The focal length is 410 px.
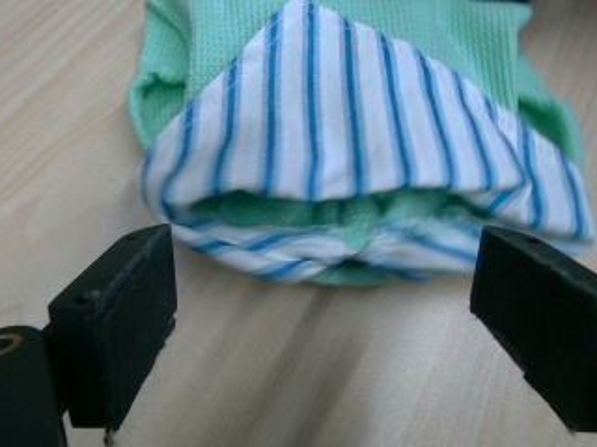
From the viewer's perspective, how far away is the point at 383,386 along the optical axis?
137 mm

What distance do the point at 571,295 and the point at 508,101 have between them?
12.0 centimetres

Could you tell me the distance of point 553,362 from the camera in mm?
73

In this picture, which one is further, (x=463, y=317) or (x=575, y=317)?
(x=463, y=317)

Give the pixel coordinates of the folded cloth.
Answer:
(360, 151)

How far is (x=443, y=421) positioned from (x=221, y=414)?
7.3 centimetres

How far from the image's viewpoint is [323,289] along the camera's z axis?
14.6 cm

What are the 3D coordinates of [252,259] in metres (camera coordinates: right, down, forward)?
(-0.014, 0.011, 0.126)

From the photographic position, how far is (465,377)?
0.462 ft

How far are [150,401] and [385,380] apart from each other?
0.253 feet

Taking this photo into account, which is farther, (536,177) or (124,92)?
(124,92)

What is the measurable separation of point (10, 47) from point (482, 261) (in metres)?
0.196

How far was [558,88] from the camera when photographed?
192 mm

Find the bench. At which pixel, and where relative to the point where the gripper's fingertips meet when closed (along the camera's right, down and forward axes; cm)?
(8,112), offset (-12.1, -5.1, 4.2)

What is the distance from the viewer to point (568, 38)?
0.672 feet

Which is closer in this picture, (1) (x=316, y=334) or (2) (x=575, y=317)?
(2) (x=575, y=317)

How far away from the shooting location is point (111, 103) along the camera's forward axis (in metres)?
0.162

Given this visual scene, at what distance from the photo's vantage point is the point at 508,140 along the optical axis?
0.465 feet

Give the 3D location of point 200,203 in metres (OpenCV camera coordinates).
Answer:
(-0.029, -0.006, 0.117)
